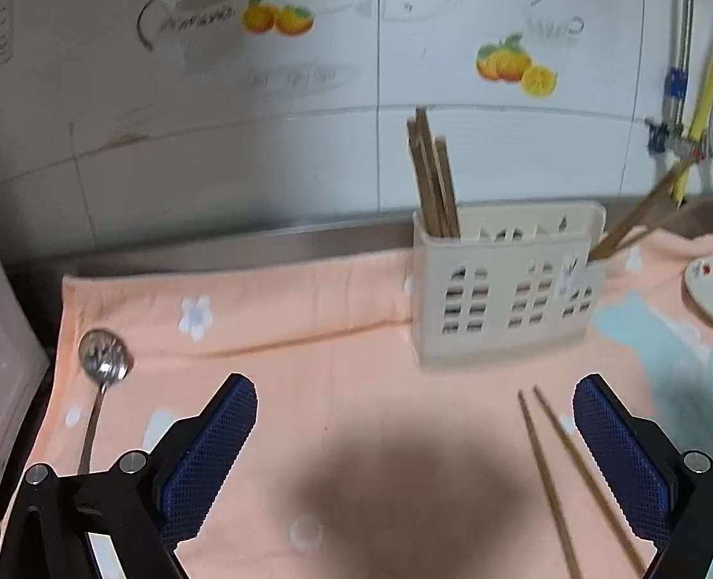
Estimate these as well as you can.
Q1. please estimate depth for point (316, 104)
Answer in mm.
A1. Approx. 340 mm

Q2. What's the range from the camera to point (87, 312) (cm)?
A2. Approx. 36.5 cm

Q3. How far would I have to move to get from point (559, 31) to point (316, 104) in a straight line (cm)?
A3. Approx. 26.8 cm

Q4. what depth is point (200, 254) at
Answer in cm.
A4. Approx. 37.9 cm

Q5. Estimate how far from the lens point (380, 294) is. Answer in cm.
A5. Approx. 40.4 cm

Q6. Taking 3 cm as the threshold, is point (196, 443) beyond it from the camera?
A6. Yes

